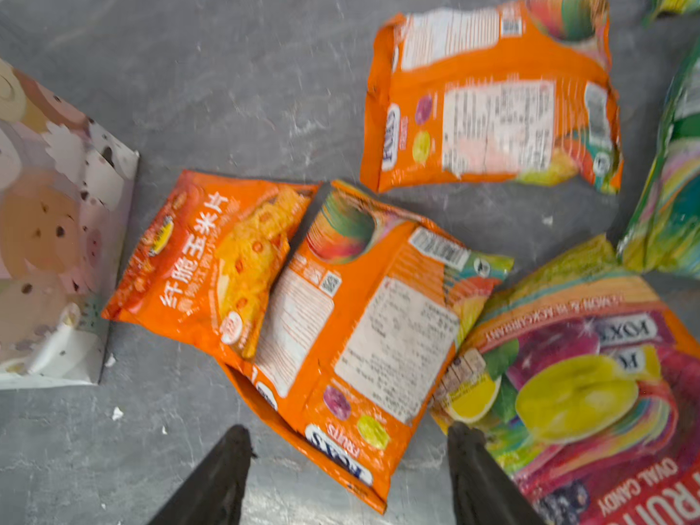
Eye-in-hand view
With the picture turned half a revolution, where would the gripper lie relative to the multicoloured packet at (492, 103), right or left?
Right
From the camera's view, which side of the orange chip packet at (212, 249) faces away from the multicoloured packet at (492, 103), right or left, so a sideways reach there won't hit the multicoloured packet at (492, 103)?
Left
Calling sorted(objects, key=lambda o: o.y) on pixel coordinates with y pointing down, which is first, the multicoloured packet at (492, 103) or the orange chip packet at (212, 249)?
The multicoloured packet
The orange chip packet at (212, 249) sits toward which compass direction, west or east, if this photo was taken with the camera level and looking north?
West
